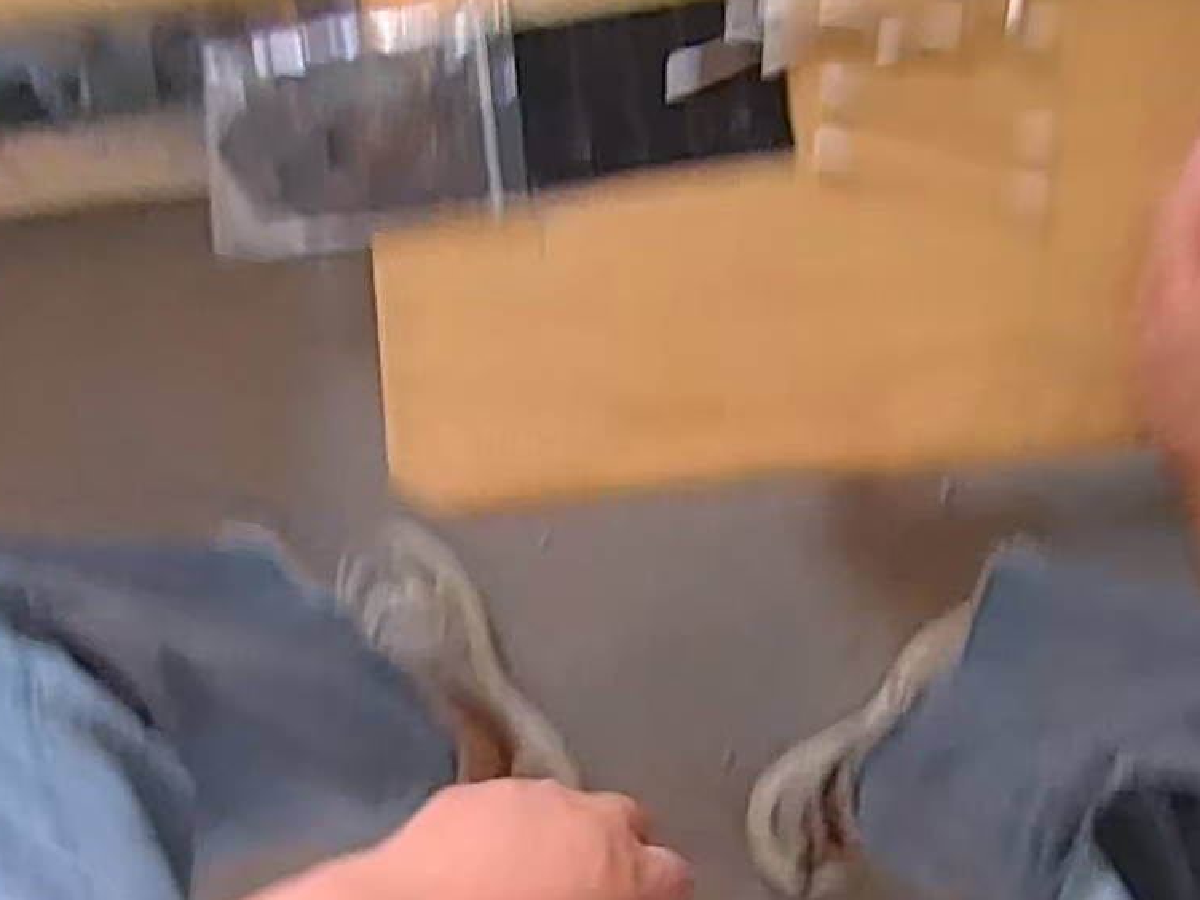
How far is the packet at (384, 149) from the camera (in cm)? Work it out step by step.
Opposite edges: (204, 133), (521, 135)
Real size ≈ 10.0 cm
Apparent size = √((521 − 204)² + (135 − 133)²) = 317 px
Focal length ≈ 1200 px
Depth = focal length × real size / apparent size = 1200 × 10.0 / 317 = 37.9 cm
